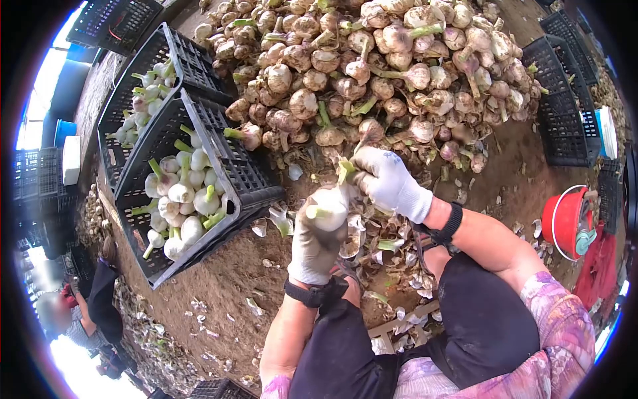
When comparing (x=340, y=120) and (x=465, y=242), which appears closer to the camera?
(x=465, y=242)

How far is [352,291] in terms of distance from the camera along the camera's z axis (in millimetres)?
418

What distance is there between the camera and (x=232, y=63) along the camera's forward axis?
43.3 cm

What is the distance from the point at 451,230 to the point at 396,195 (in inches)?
3.81

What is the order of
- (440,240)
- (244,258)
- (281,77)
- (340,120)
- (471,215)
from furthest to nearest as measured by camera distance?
(244,258) → (340,120) → (281,77) → (440,240) → (471,215)

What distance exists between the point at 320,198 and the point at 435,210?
0.519ft

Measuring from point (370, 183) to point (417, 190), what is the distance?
65 millimetres

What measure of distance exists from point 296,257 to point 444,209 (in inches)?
8.57

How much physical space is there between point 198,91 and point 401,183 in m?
0.433

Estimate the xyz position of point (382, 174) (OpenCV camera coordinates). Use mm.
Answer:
(71, -26, 254)

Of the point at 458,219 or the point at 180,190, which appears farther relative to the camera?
the point at 180,190

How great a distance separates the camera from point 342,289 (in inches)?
12.56

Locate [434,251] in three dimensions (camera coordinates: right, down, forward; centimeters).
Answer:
(23.9, 12.5, 39.9)

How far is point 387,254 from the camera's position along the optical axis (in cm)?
50.2

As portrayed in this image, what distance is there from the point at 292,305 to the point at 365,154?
24.8cm

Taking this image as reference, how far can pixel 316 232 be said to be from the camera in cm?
29.6

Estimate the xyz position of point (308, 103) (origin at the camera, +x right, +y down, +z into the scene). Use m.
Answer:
(-0.035, -0.174, 0.359)

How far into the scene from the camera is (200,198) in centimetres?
39.4

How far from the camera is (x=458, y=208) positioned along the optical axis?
0.247 m

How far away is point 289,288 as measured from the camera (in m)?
0.287

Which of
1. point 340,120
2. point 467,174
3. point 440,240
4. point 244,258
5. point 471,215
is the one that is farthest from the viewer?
point 244,258

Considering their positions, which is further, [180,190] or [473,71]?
[180,190]

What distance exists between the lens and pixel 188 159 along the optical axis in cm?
38.1
